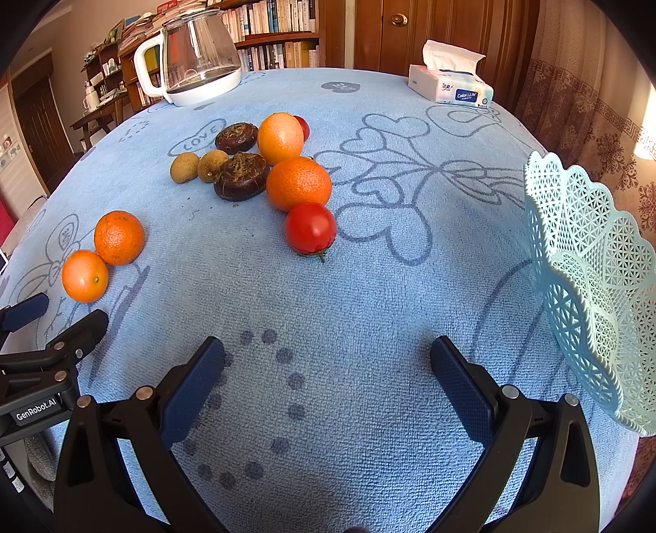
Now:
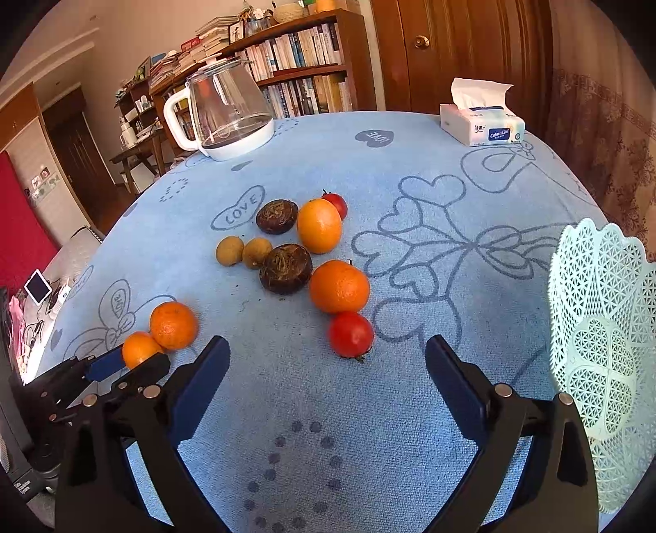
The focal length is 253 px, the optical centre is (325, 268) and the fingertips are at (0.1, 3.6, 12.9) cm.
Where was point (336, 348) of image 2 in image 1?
[293, 243]
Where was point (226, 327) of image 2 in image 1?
[173, 237]
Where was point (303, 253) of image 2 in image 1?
[261, 160]
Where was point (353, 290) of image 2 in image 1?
[314, 179]
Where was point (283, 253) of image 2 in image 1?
[240, 156]
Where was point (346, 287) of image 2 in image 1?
[306, 176]
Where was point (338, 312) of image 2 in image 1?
[296, 204]
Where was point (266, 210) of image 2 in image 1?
[226, 130]
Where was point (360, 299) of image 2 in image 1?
[321, 191]
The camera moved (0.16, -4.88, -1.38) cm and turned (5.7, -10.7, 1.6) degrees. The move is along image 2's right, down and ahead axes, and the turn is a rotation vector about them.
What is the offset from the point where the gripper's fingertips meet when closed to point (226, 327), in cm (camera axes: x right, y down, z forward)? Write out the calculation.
In image 1: (173, 237)
Lens distortion: too large to triangulate
Estimated depth ≈ 18.1 cm
Right of the camera ≈ -7.6 cm
Down from the camera ≈ 4.6 cm
Offset = (right, down, depth) − fingertips = (-7.6, 4.6, 18.1) − (0.1, 3.6, 12.9) = (-7.7, 1.0, 5.2) cm
Between the fingers? no
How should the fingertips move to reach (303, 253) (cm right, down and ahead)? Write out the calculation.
In image 1: (261, 160)
Lens distortion: too large to triangulate
Estimated depth ≈ 19.3 cm
Right of the camera = (x − centre x) × depth ÷ focal length = (303 − 325) × 19.3 ÷ 253 = -1.7 cm
Down from the camera = (y − centre y) × depth ÷ focal length = (253 − 268) × 19.3 ÷ 253 = -1.1 cm
Offset = (right, down, depth) − fingertips = (-1.7, -1.1, 19.3) − (0.1, 3.6, 12.9) = (-1.8, -4.7, 6.4) cm
Between the fingers? no
